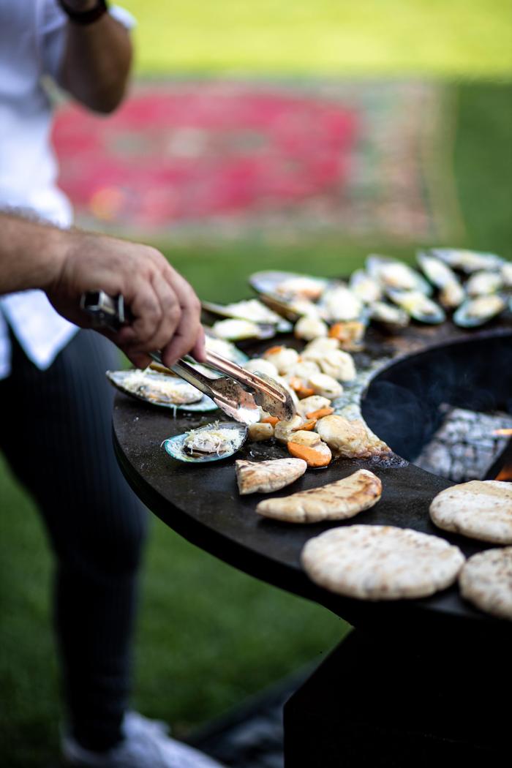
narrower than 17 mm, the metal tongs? No.
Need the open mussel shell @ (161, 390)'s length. I'd put the open mussel shell @ (161, 390) at 104 mm.
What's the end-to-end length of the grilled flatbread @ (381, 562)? About 114 mm, I think.
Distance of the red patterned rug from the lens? Its depth is about 4608 mm.
